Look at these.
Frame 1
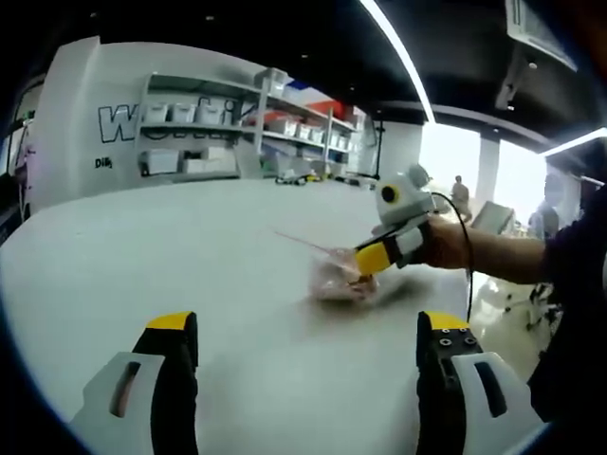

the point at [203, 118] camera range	5.8 ft
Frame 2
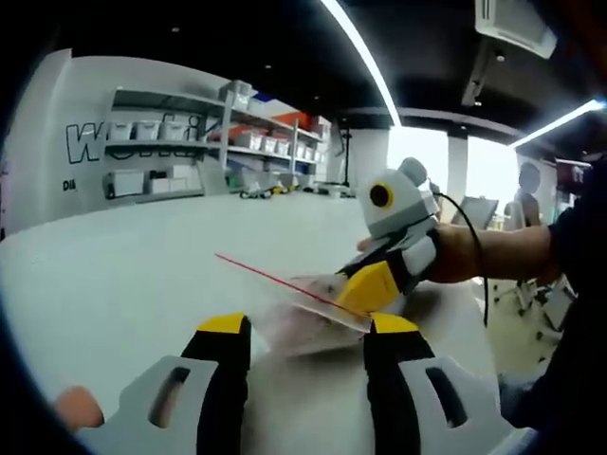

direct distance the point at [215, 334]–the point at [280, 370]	0.2 ft
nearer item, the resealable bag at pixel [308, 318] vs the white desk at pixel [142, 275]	The resealable bag
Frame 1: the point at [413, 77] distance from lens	7.4 ft
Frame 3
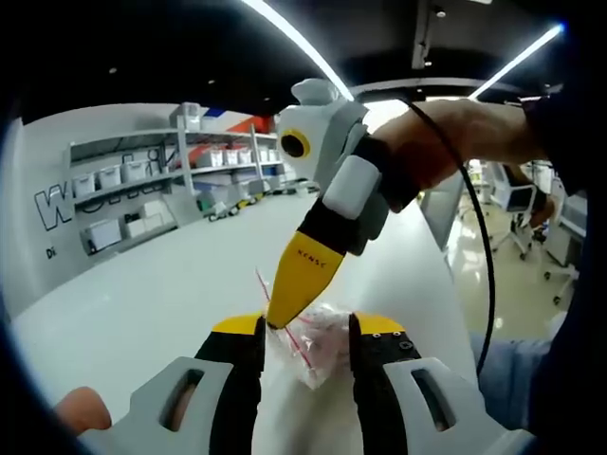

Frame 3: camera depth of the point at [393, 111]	13.9 ft
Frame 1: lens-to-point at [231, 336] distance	0.5 ft
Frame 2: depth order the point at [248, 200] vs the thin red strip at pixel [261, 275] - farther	The point at [248, 200]
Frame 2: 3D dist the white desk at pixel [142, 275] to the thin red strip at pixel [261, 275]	0.6 ft
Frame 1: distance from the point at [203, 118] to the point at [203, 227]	6.8 ft
